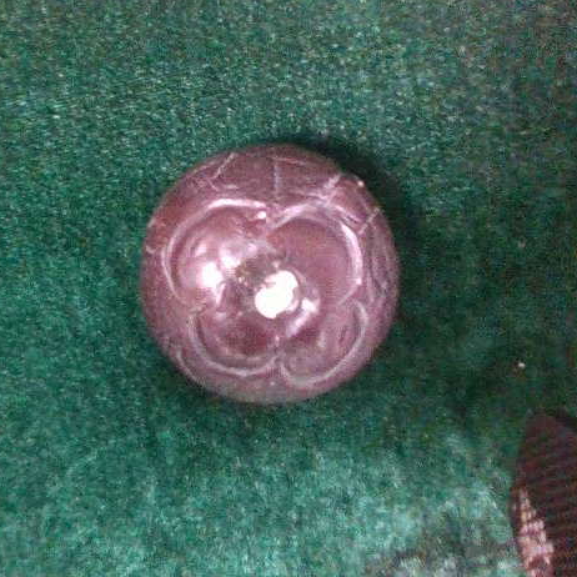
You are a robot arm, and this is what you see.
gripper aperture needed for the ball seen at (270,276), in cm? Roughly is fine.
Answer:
6 centimeters
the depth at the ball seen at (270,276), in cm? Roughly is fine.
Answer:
15 centimeters
